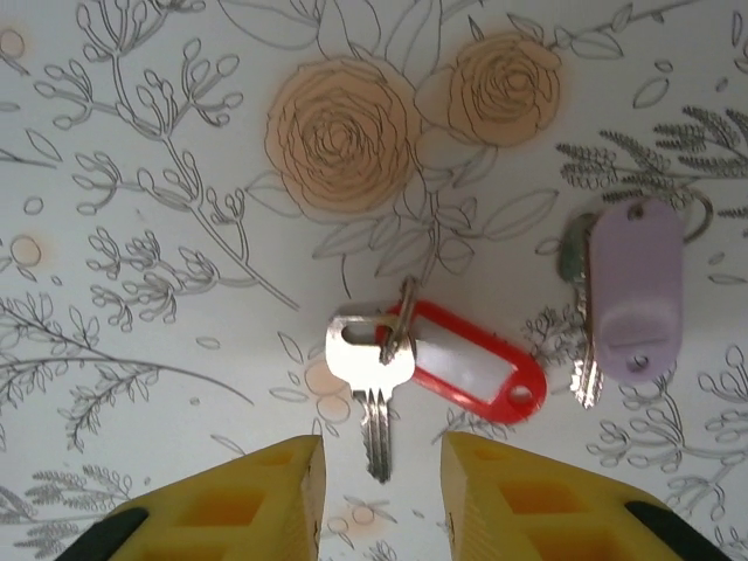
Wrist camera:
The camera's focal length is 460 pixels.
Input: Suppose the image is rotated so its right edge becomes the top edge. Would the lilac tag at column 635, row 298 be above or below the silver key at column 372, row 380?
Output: Above.
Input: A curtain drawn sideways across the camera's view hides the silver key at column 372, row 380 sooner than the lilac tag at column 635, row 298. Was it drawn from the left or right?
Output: Left.
